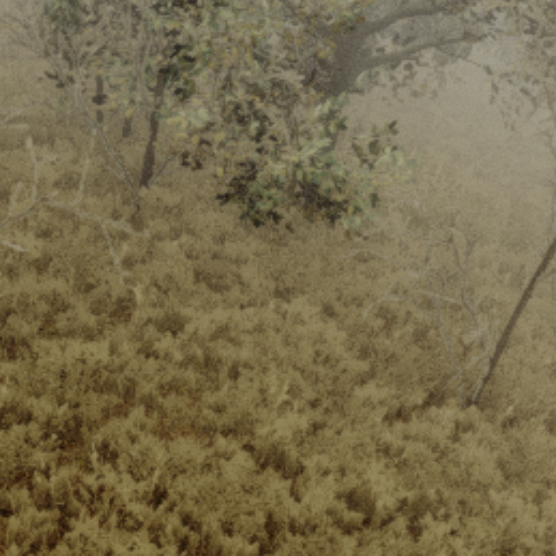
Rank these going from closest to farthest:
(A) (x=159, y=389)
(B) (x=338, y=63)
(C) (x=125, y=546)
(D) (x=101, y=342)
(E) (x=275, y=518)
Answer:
(C) (x=125, y=546), (E) (x=275, y=518), (D) (x=101, y=342), (A) (x=159, y=389), (B) (x=338, y=63)

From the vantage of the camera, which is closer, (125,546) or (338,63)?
(125,546)

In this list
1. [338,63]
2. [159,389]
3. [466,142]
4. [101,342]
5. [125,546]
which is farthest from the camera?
[466,142]

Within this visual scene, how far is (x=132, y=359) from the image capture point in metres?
7.01

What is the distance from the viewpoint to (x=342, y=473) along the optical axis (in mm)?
6695

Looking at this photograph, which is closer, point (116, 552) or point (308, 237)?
point (116, 552)

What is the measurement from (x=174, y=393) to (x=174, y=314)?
1.56 metres

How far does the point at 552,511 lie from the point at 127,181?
705 centimetres

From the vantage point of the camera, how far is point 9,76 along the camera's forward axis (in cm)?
1403

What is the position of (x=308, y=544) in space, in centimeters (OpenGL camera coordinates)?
(21, -209, -544)

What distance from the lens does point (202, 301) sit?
8453 mm

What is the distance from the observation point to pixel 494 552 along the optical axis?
655 centimetres

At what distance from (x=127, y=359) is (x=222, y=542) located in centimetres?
217

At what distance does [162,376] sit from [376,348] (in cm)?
269

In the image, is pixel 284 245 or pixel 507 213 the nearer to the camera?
pixel 284 245

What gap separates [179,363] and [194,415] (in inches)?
43.0

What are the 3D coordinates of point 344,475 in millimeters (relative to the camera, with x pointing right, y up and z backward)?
(609, -1898, -6693)

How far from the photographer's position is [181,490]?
5.84m

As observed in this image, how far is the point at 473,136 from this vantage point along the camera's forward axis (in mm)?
19150

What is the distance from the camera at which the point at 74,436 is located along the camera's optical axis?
626cm

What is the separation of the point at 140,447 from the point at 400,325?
4.50 m

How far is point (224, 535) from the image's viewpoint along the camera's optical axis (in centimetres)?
591

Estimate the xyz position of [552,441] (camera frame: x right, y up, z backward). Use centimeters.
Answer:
(297, -179, -782)
